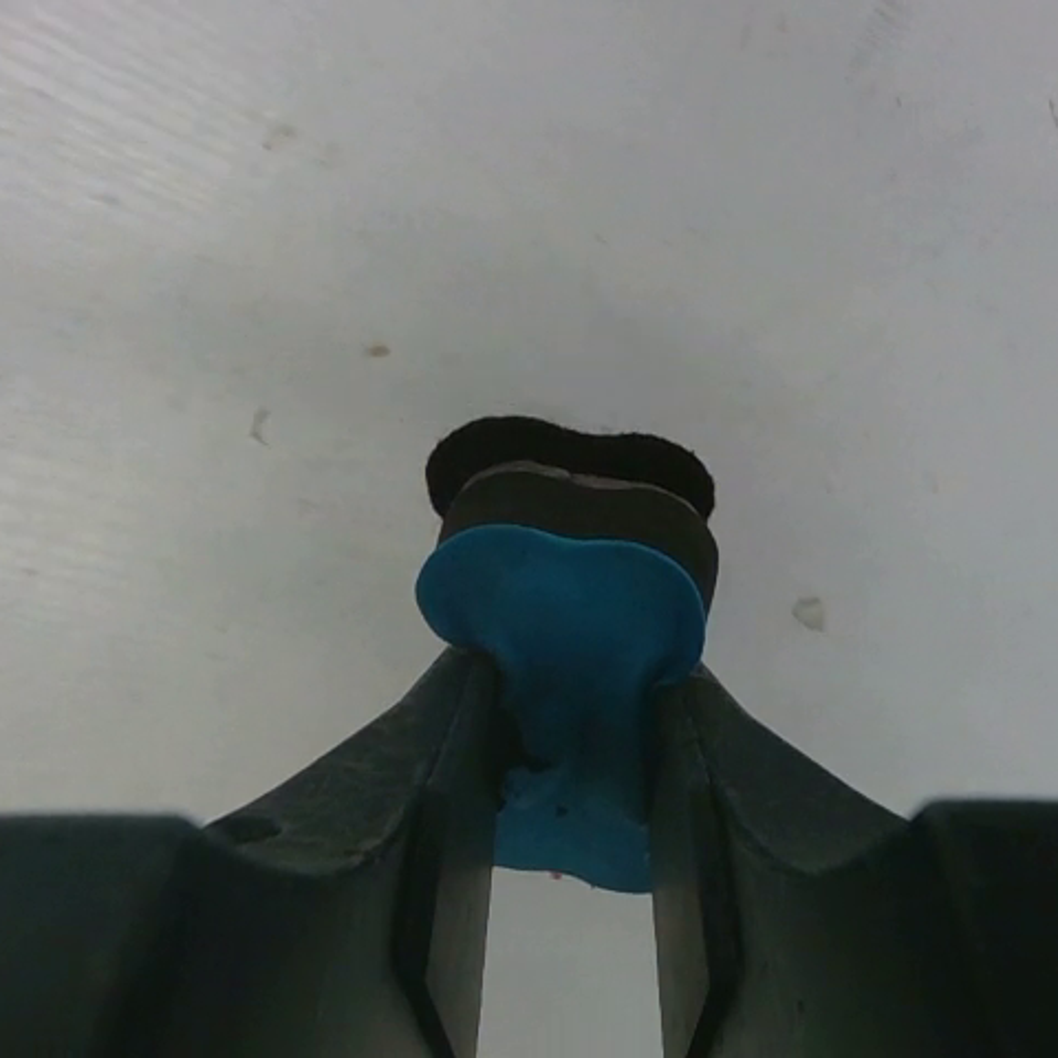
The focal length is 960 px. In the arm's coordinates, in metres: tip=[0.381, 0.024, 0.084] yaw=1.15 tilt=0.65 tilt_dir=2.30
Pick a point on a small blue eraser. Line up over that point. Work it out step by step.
Small blue eraser: at (567, 622)
Going straight down, the gripper lands at: (570, 644)
Offset right in the image ≈ -0.009 m
Offset up in the image ≈ 0.016 m
Image right, in the arm's axes = (cos(yaw), sin(yaw)) = (cos(1.15), sin(1.15)) = (0.408, 0.913)
Image up, in the arm's axes = (-sin(yaw), cos(yaw)) = (-0.913, 0.408)
Move = offset right * image right + offset up * image up = -0.009 * (0.408, 0.913) + 0.016 * (-0.913, 0.408) = (-0.018, -0.002) m
Goal = tip + move = (0.381, 0.024) + (-0.018, -0.002) = (0.363, 0.022) m
Length of the move = sqrt((-0.018)^2 + (-0.002)^2) = 0.018 m
Lined up before moving (within 0.02 m)? 0.018 < 0.02, so yes
